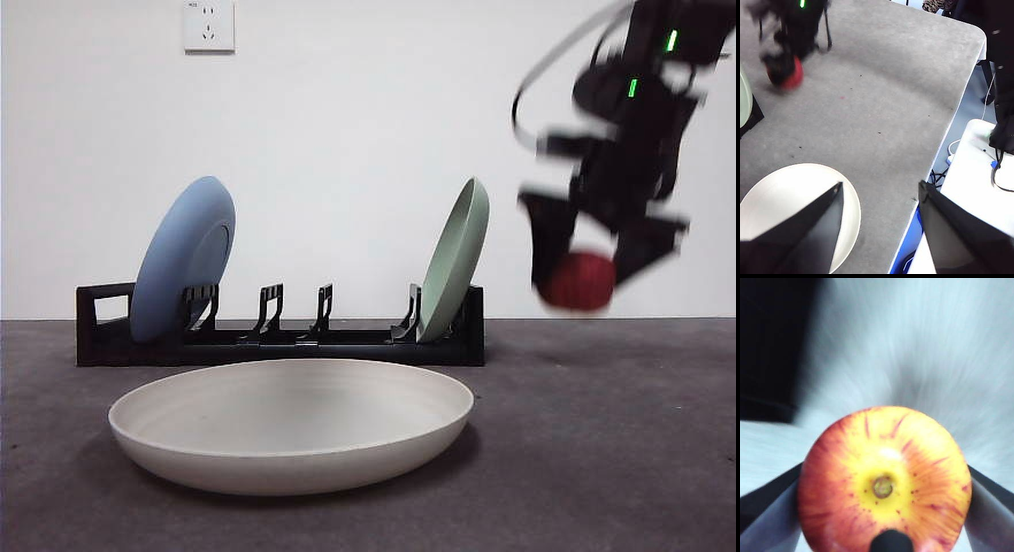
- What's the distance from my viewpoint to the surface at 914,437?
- 8.7 cm.
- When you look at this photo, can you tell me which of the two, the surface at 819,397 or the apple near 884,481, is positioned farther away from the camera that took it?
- The surface at 819,397.
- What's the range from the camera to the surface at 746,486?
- 21.1 cm.
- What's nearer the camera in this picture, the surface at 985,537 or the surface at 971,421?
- The surface at 985,537.
